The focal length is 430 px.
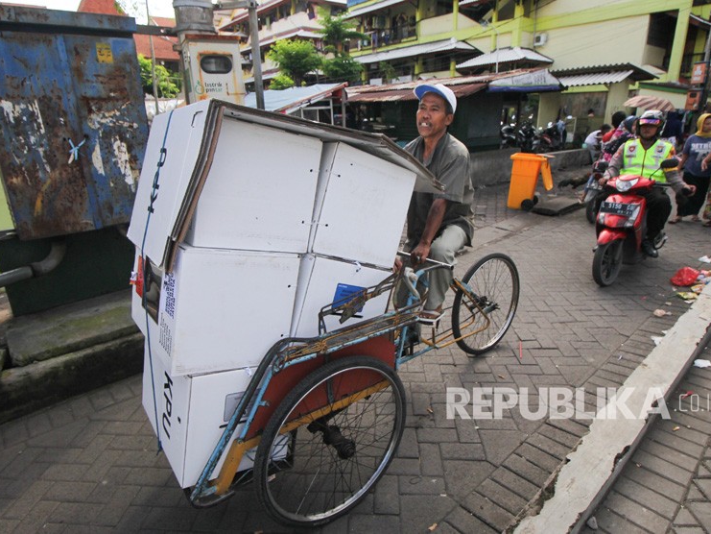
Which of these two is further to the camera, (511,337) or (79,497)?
(511,337)

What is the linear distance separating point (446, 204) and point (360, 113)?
49.3ft

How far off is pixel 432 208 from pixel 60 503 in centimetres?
256

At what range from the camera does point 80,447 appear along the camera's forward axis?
2625 mm

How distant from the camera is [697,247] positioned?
576 centimetres

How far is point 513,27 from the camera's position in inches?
841

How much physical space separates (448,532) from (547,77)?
11.4m

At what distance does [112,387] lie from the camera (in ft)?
10.4

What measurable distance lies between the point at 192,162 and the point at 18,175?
254cm

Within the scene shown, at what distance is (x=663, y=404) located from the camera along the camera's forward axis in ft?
8.91

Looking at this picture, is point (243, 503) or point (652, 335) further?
point (652, 335)

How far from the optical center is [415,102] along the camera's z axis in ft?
40.2

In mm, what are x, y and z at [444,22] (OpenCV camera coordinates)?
(5320, -14480, 25237)

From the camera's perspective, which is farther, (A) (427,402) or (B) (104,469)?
(A) (427,402)

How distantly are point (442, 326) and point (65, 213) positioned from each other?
322 centimetres

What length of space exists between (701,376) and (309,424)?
2993mm

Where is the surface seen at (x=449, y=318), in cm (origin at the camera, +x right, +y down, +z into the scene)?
(89, 49, 402)

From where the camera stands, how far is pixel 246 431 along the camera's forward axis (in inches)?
68.6

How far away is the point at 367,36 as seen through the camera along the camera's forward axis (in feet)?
98.2

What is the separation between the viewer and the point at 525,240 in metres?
6.48

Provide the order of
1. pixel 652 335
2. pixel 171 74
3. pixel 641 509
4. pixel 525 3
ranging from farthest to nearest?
1. pixel 171 74
2. pixel 525 3
3. pixel 652 335
4. pixel 641 509

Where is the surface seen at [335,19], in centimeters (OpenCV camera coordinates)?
(-114, -1435, 2497)

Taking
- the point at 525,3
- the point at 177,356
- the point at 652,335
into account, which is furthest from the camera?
the point at 525,3
